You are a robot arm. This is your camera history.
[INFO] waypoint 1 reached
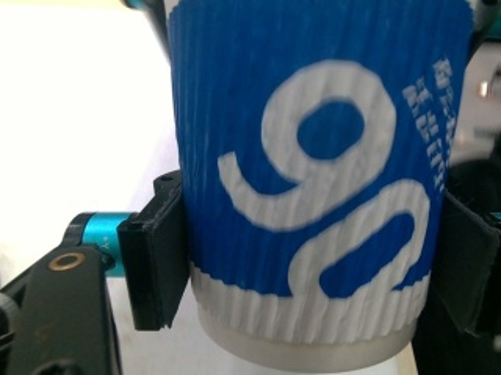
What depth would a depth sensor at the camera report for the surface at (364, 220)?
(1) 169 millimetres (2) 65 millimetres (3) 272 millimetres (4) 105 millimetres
(2)
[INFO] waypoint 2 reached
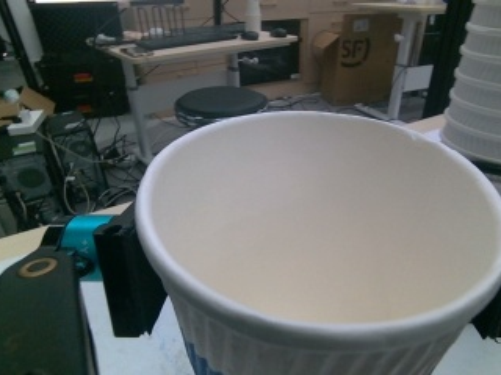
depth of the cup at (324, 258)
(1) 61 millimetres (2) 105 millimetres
(2)
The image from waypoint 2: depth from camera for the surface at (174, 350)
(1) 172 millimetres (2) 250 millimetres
(2)
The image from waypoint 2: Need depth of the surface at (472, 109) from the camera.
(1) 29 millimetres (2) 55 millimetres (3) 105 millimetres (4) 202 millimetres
(4)
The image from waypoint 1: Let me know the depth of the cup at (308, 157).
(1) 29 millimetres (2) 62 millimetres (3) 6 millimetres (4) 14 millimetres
(2)
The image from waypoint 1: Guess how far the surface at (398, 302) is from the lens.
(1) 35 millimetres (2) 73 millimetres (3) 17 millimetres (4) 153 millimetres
(2)
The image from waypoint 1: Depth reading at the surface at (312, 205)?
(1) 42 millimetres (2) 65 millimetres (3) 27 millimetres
(2)
